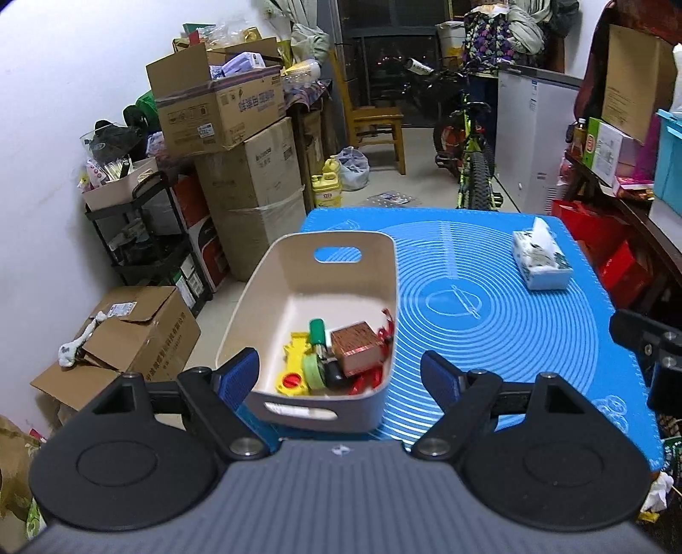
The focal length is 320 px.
Q: The point at (88, 266) vs the point at (336, 428): how much deeper into the scene is the first?
A: 60.0 centimetres farther.
Q: From this vantage point, how far off is the point at (314, 120)?
A: The camera is 167.4 centimetres from the point at (314, 120).
Q: Where along the depth axis is the point at (346, 362), counting from the camera?
A: Looks like 38.4 centimetres.
Q: the depth at the point at (201, 305)?
A: Looks like 126.8 centimetres.
Q: How far from the point at (346, 362) is the point at (88, 266)?
A: Approximately 116.6 centimetres.
Q: Now find how far the point at (398, 249) is from the point at (314, 120).
A: Close to 134.9 centimetres.
Q: What is the depth value of the point at (398, 249)?
A: Estimated at 66.6 centimetres.
Q: Now find how far the point at (325, 288) is from the point at (201, 305).
A: 90.3 centimetres
